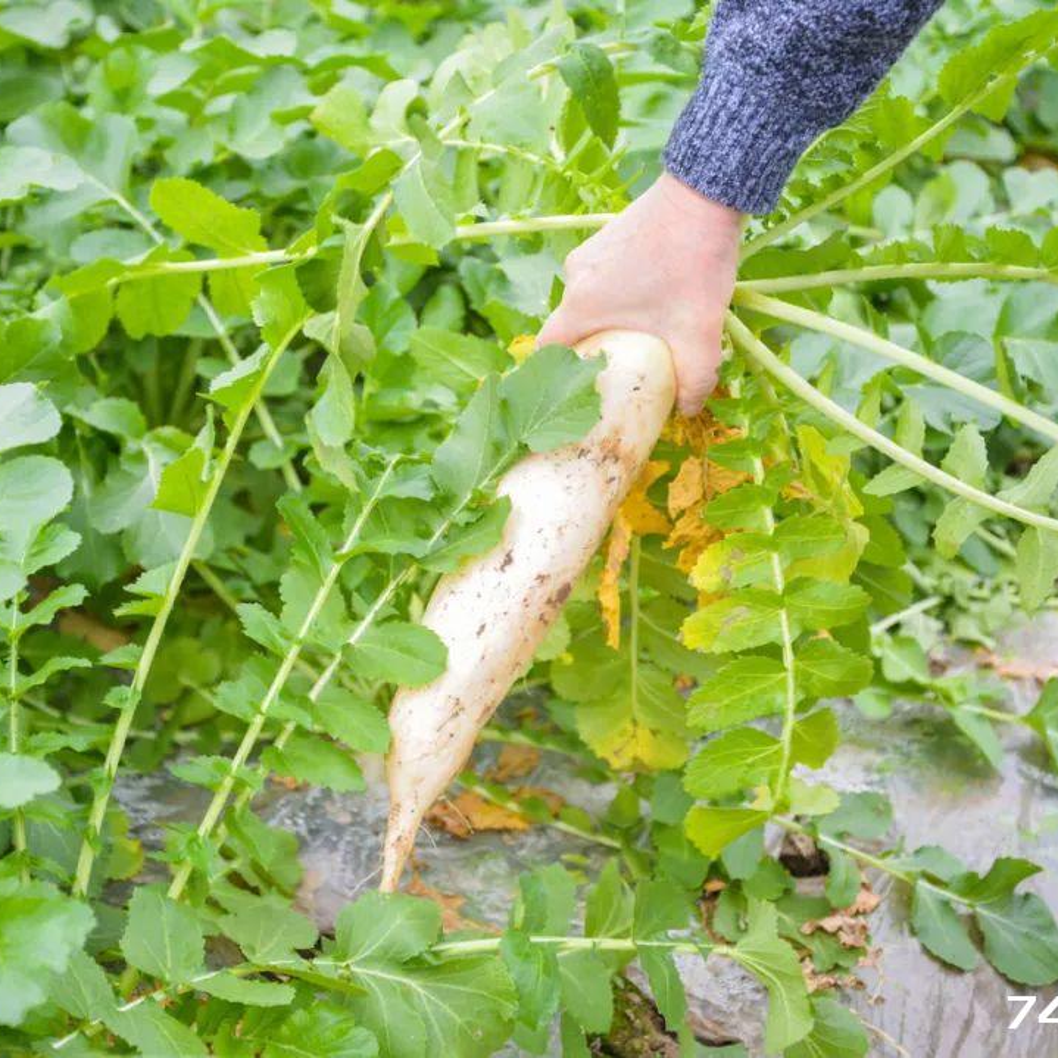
In this image, the depth of the white radish is roughly 39.2 inches.
Measured along its longest side, the white radish is about 11.3 inches.
As the crow flies, the white radish at (521, 583) to the leaf stem at (159, 627) is 6.7 inches.
